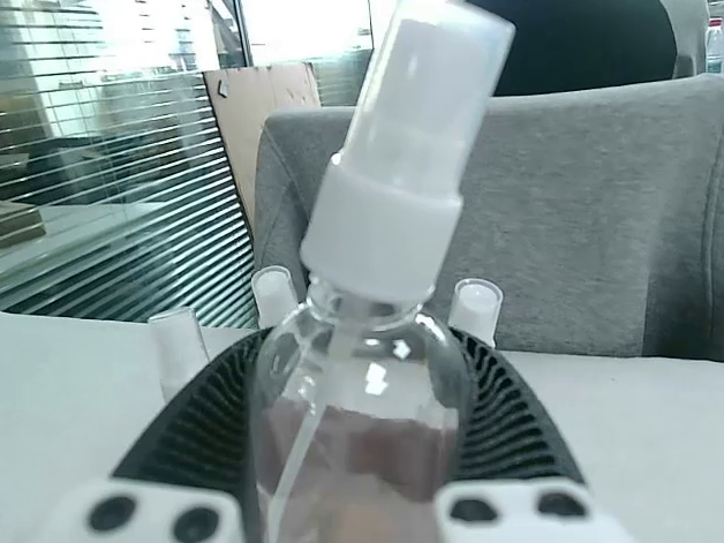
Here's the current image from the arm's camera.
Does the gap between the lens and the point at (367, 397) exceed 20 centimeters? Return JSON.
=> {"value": false}
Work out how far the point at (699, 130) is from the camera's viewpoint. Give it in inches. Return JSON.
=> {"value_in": 13.4}
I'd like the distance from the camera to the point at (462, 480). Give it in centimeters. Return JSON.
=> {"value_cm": 8.8}
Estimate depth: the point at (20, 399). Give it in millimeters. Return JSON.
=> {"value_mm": 470}
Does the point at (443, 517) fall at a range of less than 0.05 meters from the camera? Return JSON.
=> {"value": false}
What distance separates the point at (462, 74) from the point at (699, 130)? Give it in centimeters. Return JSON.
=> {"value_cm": 33.7}
